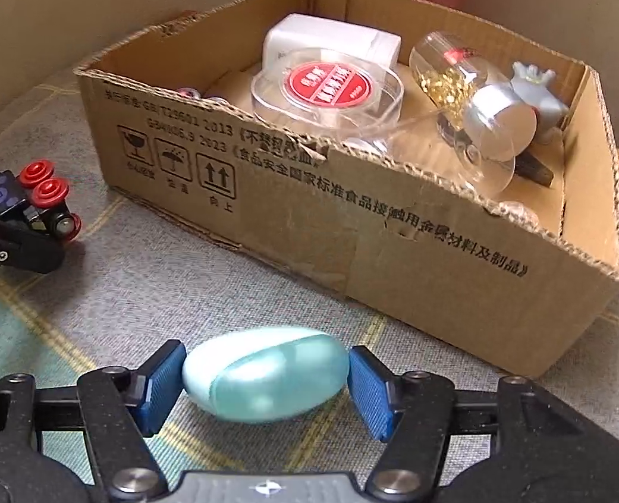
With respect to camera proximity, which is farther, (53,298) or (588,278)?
(53,298)

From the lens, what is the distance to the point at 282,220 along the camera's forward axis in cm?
18.1

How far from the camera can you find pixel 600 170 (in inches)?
7.22

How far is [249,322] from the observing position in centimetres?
18.9

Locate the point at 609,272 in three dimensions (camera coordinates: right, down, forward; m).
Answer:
(0.099, 0.007, 0.121)

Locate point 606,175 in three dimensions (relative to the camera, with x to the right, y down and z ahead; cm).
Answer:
(13.9, -3.5, 17.0)

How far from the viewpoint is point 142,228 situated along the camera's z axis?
0.714 ft

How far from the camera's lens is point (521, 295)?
0.145 metres

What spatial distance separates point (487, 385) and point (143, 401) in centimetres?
14.4

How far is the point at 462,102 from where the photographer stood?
0.756ft

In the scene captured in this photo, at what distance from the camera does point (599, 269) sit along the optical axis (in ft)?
0.399

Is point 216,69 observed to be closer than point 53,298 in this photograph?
No

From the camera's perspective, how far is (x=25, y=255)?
0.538 feet

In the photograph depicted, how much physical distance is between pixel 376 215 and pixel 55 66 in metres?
0.347

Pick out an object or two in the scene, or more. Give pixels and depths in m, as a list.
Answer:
- cardboard box (401, 251): 0.160 m

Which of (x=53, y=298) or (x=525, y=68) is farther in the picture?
(x=525, y=68)

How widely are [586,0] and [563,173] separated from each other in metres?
1.059

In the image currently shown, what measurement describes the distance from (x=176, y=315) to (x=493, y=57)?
0.299 m
